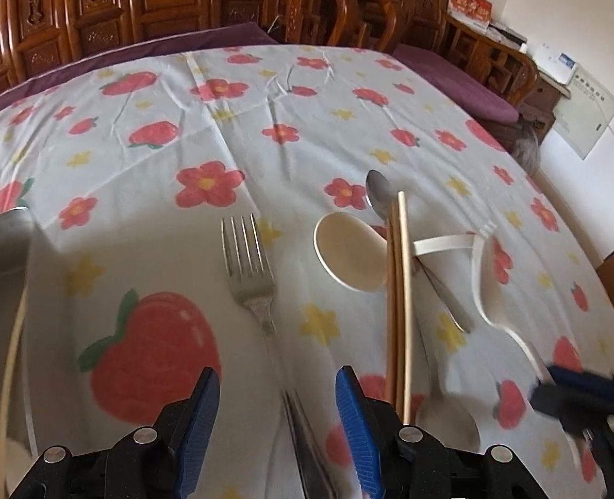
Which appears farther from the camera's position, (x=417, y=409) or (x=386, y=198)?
(x=386, y=198)

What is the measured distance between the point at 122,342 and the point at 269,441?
98 mm

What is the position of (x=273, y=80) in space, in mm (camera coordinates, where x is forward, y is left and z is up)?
(374, 38, 224)

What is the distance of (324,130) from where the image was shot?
309 millimetres

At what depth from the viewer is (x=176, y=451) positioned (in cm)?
6.5

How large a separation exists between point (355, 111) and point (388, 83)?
156mm

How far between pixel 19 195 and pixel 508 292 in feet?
1.458

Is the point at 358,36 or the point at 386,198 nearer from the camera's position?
the point at 386,198

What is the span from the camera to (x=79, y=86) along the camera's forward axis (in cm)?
33.7

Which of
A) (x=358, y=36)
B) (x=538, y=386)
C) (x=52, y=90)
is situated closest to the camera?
(x=538, y=386)

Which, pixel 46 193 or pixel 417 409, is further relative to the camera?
pixel 46 193

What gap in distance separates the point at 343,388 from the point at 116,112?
36.2cm

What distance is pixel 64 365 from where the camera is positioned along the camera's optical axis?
0.399ft

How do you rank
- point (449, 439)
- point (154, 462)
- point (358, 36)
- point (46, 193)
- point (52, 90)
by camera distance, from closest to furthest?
point (154, 462), point (449, 439), point (46, 193), point (52, 90), point (358, 36)

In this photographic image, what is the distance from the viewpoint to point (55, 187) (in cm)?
21.3

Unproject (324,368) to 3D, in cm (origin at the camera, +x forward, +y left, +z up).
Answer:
(16.5, -1.0, -6.5)

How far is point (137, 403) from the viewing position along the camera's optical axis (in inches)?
5.25

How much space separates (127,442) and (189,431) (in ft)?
0.060

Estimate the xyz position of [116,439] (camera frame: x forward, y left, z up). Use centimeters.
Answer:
(11.9, 9.7, -9.5)

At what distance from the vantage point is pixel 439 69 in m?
0.898

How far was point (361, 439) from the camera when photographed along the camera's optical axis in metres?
0.080

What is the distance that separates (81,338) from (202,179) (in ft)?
0.486

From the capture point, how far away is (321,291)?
19.5 cm
